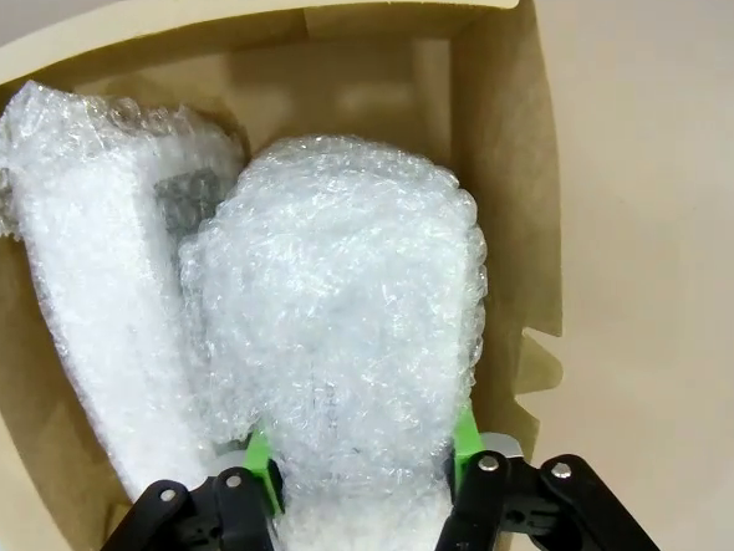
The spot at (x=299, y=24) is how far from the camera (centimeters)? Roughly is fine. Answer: 12
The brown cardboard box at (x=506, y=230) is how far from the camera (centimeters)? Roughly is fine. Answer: 14
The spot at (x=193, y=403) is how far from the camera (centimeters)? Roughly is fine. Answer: 12
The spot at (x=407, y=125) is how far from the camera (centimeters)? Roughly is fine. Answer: 19
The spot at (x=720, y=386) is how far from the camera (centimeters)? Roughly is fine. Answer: 24
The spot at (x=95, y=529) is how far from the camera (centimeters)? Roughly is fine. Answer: 16
